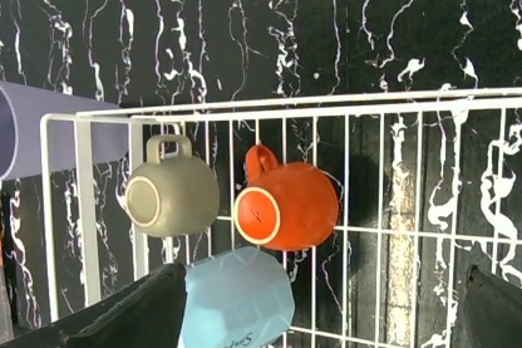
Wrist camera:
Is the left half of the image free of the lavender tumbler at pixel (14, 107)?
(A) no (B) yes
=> A
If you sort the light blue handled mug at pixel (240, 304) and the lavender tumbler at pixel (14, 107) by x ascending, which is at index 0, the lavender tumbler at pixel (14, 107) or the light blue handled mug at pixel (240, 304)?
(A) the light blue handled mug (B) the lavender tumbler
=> B
